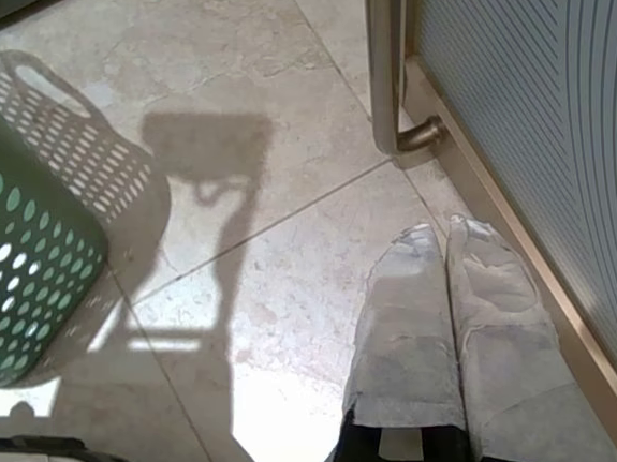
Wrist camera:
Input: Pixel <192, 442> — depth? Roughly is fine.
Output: approx. 71cm
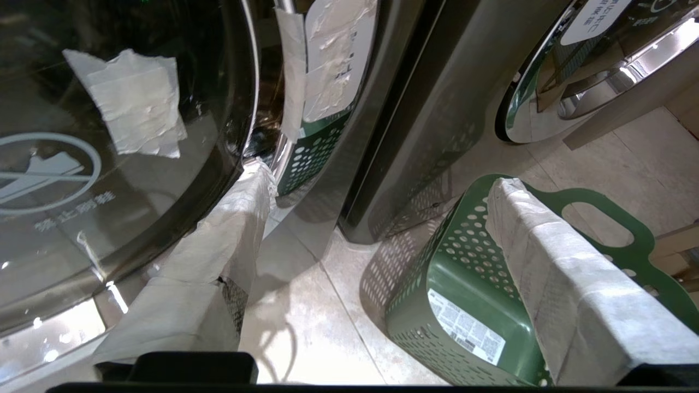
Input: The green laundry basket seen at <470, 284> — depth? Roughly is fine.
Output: approx. 75cm
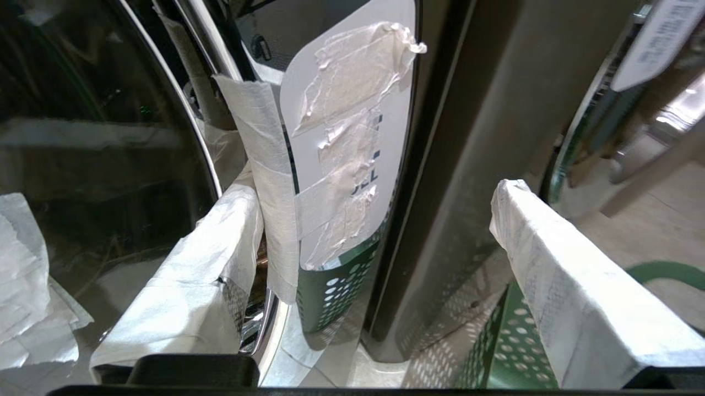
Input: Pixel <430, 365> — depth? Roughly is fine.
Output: approx. 64cm
